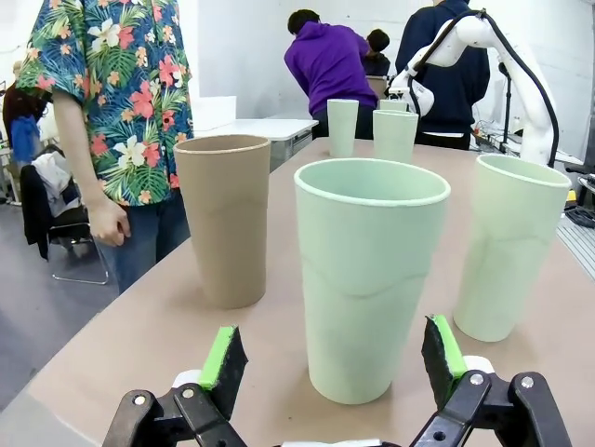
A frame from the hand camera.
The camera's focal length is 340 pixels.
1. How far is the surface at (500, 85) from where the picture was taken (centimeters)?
265.2 centimeters.
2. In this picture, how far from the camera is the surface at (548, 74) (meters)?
2.773 meters.
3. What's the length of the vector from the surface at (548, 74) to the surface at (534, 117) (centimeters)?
322.7 centimeters.
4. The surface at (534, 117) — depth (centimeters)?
80.8 centimeters.
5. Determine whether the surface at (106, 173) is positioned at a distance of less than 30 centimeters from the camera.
No.
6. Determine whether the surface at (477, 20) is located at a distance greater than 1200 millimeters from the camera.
No.
